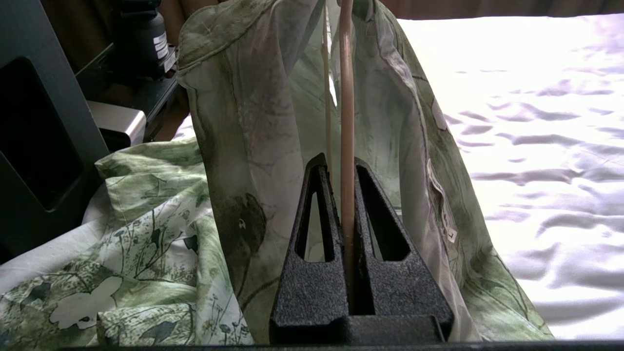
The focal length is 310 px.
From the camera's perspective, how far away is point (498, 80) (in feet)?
1.701

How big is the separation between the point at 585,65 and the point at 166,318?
702 mm

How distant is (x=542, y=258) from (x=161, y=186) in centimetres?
39.9

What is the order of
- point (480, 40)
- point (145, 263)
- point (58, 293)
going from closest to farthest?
point (58, 293) → point (145, 263) → point (480, 40)

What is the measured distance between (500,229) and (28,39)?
0.465m

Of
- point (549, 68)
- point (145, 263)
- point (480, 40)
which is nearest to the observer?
point (145, 263)

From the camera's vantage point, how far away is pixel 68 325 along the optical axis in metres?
0.253

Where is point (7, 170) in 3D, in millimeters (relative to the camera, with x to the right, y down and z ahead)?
(-261, -4, 265)

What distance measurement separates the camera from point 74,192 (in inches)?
13.51

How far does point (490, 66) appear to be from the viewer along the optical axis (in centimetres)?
55.5

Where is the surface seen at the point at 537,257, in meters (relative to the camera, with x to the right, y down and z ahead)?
(0.210, 0.076, 0.288)

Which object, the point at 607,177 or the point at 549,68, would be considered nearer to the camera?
the point at 607,177

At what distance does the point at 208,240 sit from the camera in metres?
0.273

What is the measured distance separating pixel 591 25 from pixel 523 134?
420mm

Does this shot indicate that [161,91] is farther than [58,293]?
Yes

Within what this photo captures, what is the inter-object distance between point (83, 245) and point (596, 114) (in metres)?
0.654

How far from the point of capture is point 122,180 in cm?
35.6

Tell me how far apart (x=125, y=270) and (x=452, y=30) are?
28.36 inches

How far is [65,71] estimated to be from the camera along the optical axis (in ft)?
1.007

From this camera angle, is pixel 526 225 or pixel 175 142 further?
pixel 175 142

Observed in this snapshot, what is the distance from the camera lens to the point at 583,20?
0.647 metres

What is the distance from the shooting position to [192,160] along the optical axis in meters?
0.406

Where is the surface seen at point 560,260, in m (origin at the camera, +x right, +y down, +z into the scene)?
(0.229, 0.078, 0.286)
